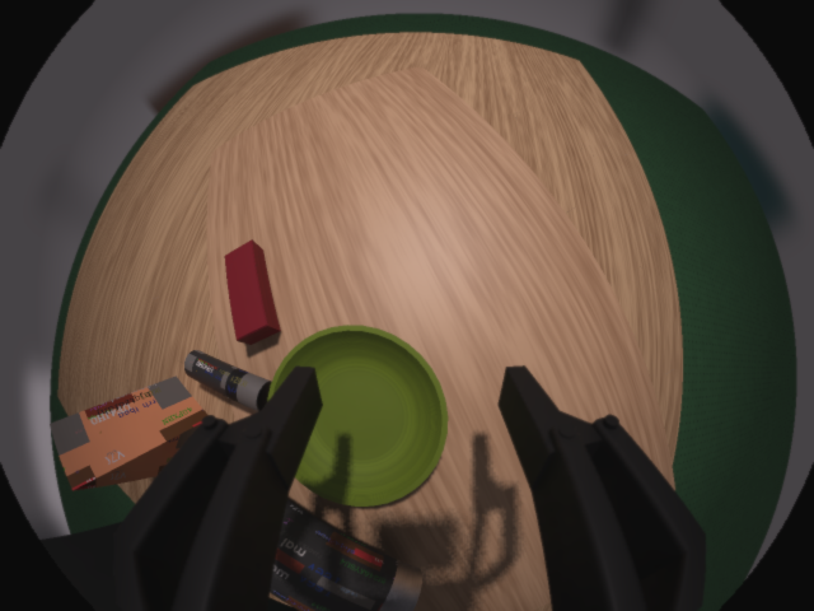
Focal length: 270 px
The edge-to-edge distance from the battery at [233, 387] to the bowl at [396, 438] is 0.6 cm.
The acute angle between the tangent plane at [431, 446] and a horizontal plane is 53 degrees.
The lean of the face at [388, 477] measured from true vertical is 48 degrees.
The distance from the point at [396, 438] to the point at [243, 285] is 13.2 cm.
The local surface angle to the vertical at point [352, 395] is 90 degrees.
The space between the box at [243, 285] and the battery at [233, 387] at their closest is 1.6 cm.
